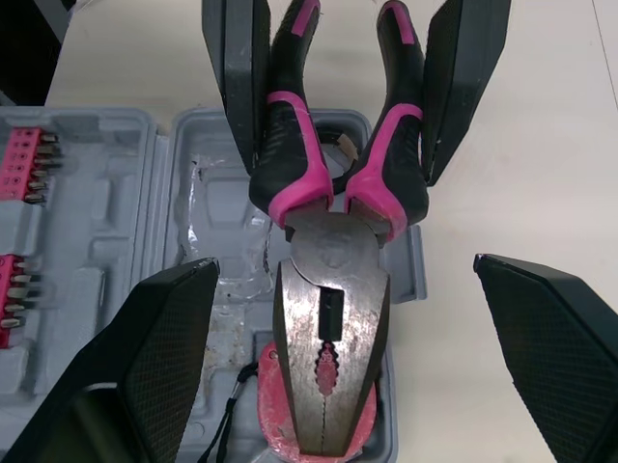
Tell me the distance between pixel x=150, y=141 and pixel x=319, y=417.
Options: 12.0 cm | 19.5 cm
19.5 cm
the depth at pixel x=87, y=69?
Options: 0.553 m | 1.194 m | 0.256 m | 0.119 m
0.256 m
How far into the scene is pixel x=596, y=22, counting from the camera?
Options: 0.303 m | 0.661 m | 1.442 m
0.303 m
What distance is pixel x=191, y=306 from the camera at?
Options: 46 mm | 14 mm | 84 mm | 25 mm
84 mm
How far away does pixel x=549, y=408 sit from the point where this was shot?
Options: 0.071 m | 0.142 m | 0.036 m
0.071 m
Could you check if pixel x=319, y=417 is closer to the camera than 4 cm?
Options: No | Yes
No
